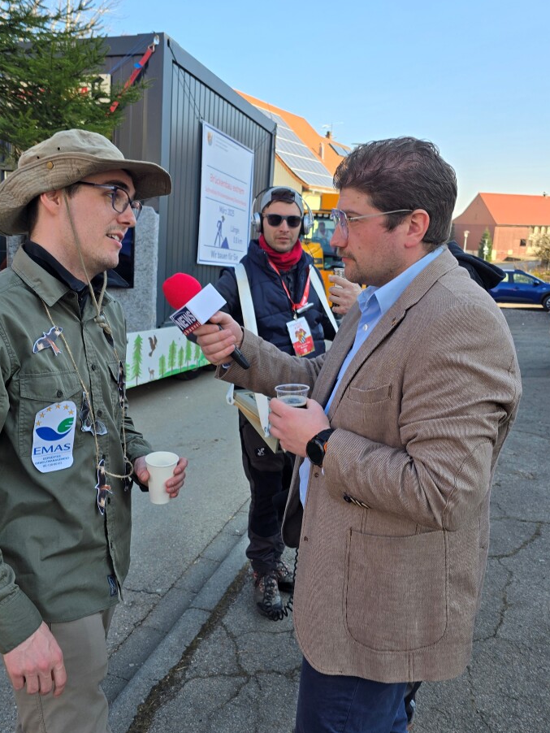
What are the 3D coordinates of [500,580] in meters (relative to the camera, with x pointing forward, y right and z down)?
(3.39, 1.41, 1.34)

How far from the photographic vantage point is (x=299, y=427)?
58.0 inches

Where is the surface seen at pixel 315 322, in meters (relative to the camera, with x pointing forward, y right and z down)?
(3.34, 0.25, -0.27)

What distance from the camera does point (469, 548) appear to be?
56.8 inches

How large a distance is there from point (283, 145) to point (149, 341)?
74.8ft

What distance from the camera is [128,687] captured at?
2.45 metres

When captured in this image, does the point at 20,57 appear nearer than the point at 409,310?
No

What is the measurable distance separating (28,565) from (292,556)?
2480 millimetres

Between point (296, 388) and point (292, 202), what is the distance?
176 centimetres

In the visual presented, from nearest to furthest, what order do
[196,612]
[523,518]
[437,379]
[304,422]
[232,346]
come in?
[437,379] < [304,422] < [232,346] < [196,612] < [523,518]

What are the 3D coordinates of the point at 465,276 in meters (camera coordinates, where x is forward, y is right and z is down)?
(1.46, 0.50, -0.24)

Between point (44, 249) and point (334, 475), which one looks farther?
point (44, 249)

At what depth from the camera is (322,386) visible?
69.5 inches

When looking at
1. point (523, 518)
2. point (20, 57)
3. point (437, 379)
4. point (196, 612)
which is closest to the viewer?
point (437, 379)

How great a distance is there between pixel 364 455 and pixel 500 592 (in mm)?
2525

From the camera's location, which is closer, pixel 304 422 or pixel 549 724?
pixel 304 422

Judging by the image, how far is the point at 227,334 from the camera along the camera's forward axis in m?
2.13

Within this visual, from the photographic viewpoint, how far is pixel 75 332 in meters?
1.65

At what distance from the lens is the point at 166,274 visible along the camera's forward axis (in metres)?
7.63

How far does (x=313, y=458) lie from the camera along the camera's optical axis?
4.66ft

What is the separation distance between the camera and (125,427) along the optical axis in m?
2.02

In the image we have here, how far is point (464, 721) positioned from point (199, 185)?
741cm

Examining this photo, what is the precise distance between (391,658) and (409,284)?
0.96 m
